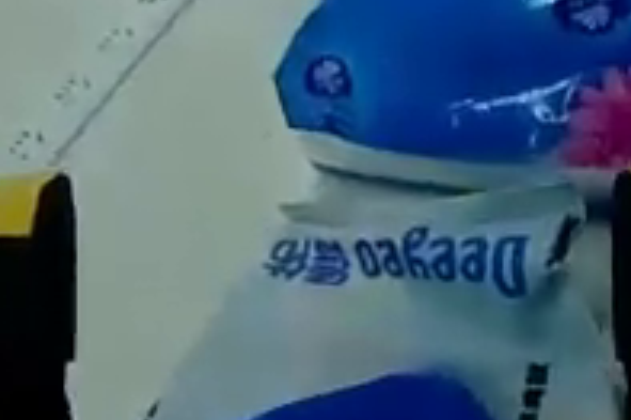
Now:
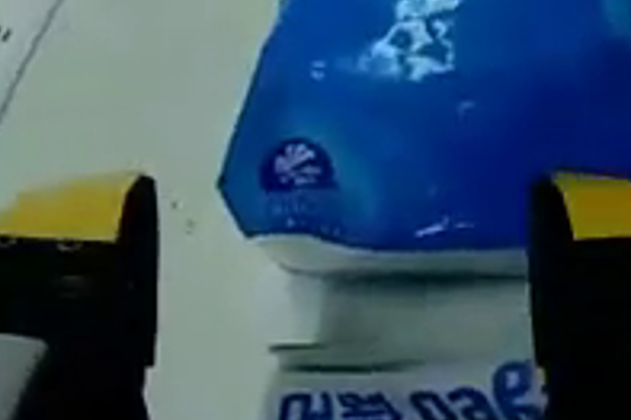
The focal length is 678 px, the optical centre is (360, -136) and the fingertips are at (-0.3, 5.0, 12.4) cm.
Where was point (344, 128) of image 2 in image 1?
[364, 58]
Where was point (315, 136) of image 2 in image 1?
[344, 57]
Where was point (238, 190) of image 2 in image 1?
[288, 86]
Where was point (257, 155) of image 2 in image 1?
[304, 64]
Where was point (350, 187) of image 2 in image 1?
[362, 99]
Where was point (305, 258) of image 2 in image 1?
[328, 154]
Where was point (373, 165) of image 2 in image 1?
[379, 86]
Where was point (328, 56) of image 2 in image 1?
[361, 7]
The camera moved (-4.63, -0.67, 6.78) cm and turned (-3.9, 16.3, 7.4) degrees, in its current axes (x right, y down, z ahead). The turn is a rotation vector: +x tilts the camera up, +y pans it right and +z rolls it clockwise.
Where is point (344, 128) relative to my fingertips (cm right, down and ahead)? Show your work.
Same point in image 1: (364, 58)
Lens distortion: significant, but it mostly cancels in the depth
With the camera's turn undone = (364, 58) rotated by (3.9, -16.3, -7.4) degrees = (191, 25)
Disparity in x = 191 - 344 = -153 px
Pixels from centre = 191 - 360 = -169 px
Depth = (focal length · move right - pixels from centre · move ahead) / disparity = (678 · (-4.63) - (-169) · 6.78) / (-153) = (-3139.14 - (-1145.82)) / (-153) = -1993.32 / (-153) = 13.0 cm
Right of the camera ≈ -0.3 cm
Down from the camera ≈ 5.3 cm
From the fingertips = (right, down, depth) - fingertips = (-0.3, 5.3, 13.0) - (-0.3, 5.0, 12.4) = (0.0, 0.3, 0.6) cm
If I closed now, would that point be between the fingertips? maybe
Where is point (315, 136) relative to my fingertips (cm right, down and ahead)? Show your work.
Same point in image 1: (344, 57)
Lens distortion: significant, but it mostly cancels in the depth
With the camera's turn undone = (344, 57) rotated by (3.9, -16.3, -7.4) degrees = (170, 28)
Disparity in x = 170 - 315 = -145 px
Pixels from centre = 170 - 360 = -190 px
Depth = (focal length · move right - pixels from centre · move ahead) / disparity = (678 · (-4.63) - (-190) · 6.78) / (-145) = (-3139.14 - (-1288.2)) / (-145) = -1850.94 / (-145) = 12.8 cm
Right of the camera ≈ -0.9 cm
Down from the camera ≈ 5.4 cm
From the fingertips = (right, down, depth) - fingertips = (-0.9, 5.4, 12.8) - (-0.3, 5.0, 12.4) = (-0.6, 0.4, 0.4) cm
If I closed now, would that point be between the fingertips? yes
